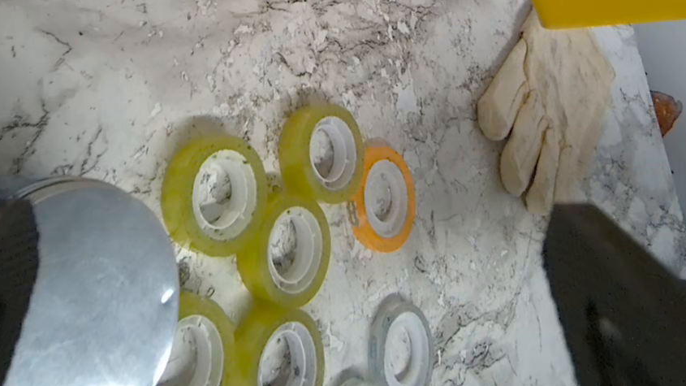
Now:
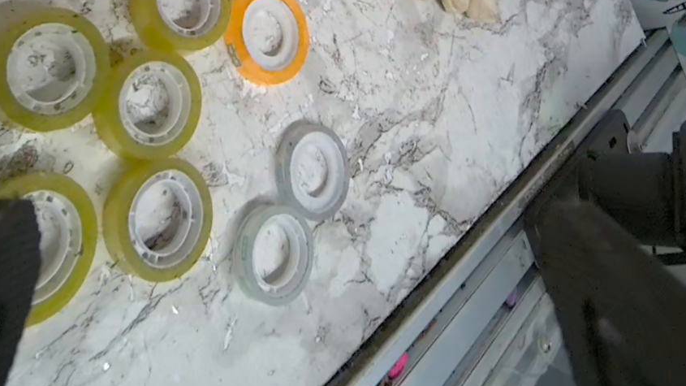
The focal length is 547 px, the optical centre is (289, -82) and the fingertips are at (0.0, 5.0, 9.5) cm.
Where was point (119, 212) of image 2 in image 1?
[250, 353]
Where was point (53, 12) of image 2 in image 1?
[231, 139]
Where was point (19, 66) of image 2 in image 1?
[197, 183]
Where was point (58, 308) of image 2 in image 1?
out of view
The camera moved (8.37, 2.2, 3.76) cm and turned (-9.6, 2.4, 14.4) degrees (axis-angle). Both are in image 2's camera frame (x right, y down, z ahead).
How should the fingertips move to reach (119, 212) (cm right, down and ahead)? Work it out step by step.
Match in image 1: (250, 353)
Lens distortion: small
Corrected for the turn = (250, 353) rotated by (9.6, -2.4, -14.4) degrees = (320, 220)
Shift in x = 320 - 119 = 201 px
Pixels from centre = 320 - 289 = 31 px
Depth = (focal length · move right - pixels from centre · move ahead) / shift = (547 · 8.37 - 31 · 3.76) / 201 = (4578.39 - 116.56) / 201 = 4461.83 / 201 = 22.2 cm
Right of the camera ≈ -6.9 cm
Down from the camera ≈ 11.2 cm
Offset = (right, down, depth) - fingertips = (-6.9, 11.2, 22.2) - (0.0, 5.0, 9.5) = (-6.9, 6.2, 12.7) cm
Would closing now pinch that exact spot? no
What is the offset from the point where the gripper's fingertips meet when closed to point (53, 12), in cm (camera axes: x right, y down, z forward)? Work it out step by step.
Match in image 1: (231, 139)
Lens distortion: small
Corrected for the turn = (231, 139) rotated by (9.6, -2.4, -14.4) degrees = (255, 49)
Shift in x = 255 - 53 = 202 px
Pixels from centre = 255 - 289 = -34 px
Depth = (focal length · move right - pixels from centre · move ahead) / shift = (547 · 8.37 - (-34) · 3.76) / 202 = (4578.39 - (-127.84)) / 202 = 4706.23 / 202 = 23.3 cm
Right of the camera ≈ -10.1 cm
Down from the camera ≈ 3.8 cm
Offset = (right, down, depth) - fingertips = (-10.1, 3.8, 23.3) - (0.0, 5.0, 9.5) = (-10.1, -1.2, 13.8) cm
Would closing now pinch that exact spot? no
